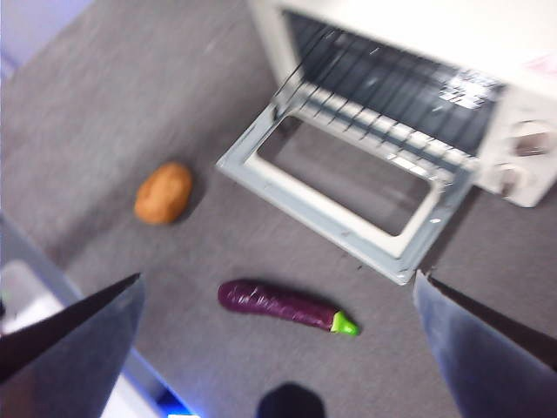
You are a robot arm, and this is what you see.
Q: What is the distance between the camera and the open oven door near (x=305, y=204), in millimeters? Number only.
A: 488
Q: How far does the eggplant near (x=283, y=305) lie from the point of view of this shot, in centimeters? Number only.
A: 44.7
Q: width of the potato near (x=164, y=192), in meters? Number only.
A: 0.068
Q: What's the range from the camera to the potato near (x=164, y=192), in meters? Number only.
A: 0.536
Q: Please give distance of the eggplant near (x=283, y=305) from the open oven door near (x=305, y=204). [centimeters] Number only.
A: 12.6
